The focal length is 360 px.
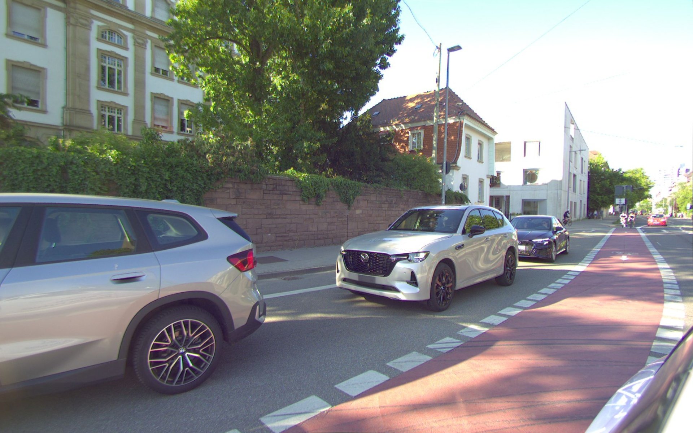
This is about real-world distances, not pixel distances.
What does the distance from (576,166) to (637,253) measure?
42.4m

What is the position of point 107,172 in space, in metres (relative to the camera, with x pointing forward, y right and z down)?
(8.62, -5.63, -0.92)

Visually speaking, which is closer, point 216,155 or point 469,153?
point 216,155

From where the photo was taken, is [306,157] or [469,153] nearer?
[306,157]

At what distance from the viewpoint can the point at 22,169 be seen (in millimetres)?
7664

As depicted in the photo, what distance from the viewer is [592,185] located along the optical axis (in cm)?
6823

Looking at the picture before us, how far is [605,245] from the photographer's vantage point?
15.4 meters

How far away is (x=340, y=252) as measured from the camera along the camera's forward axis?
6382 millimetres

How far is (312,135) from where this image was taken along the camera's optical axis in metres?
14.2

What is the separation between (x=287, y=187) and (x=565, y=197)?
40.4m

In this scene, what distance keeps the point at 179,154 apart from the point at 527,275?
944 cm

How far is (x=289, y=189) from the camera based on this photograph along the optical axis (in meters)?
12.2

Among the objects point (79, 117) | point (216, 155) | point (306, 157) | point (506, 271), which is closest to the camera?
point (506, 271)

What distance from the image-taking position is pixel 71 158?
26.9ft

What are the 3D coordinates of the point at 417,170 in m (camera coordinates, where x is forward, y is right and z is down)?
(19.88, 4.20, -2.22)

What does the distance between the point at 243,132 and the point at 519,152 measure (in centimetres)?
3969

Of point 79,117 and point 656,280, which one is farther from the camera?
point 79,117

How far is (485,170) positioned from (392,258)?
1119 inches

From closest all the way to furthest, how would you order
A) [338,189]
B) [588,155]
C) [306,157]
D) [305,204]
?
[305,204] → [338,189] → [306,157] → [588,155]

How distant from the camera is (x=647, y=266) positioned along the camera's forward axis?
9.73 meters

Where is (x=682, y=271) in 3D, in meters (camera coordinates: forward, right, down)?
(9.04, 8.60, 1.44)

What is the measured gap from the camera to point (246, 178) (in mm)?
10986

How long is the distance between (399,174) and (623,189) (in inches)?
2366
